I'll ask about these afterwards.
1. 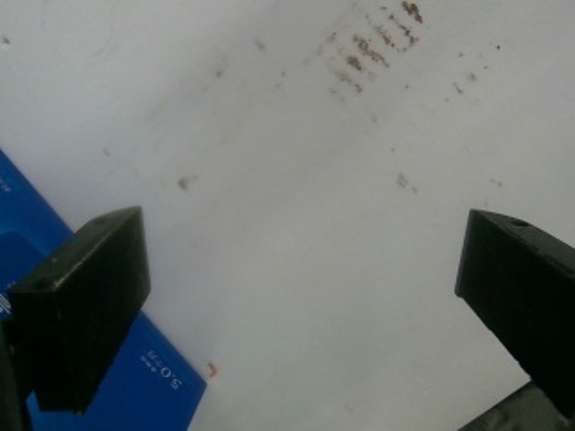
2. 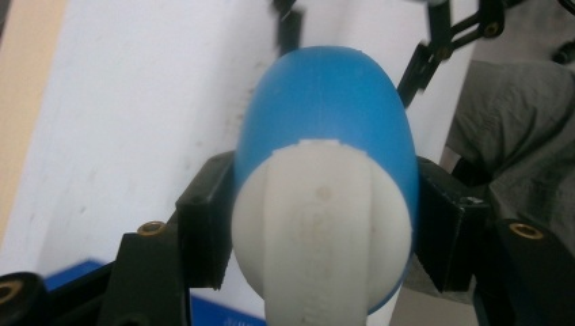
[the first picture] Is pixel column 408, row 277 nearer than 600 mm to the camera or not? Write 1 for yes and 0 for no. 1
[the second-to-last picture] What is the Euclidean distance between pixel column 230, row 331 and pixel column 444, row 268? Just about 151 mm.
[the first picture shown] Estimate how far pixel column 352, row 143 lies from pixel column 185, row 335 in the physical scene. My estimate is 175 mm.
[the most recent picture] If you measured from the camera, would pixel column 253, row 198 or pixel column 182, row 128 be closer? The closer one is pixel column 253, row 198.
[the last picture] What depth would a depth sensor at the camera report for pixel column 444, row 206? Looks like 75 mm.
